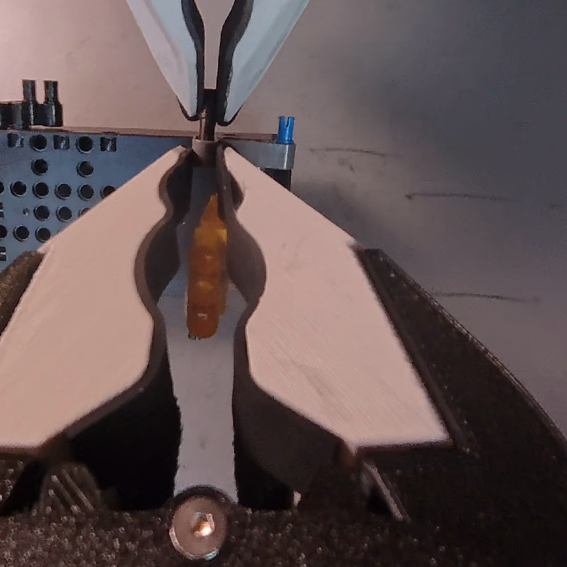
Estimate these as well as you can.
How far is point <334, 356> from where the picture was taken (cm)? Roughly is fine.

8cm

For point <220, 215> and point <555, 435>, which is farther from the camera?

Point <220, 215>

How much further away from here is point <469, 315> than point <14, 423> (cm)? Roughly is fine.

14cm

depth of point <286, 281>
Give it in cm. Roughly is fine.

9cm

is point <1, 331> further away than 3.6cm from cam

Yes

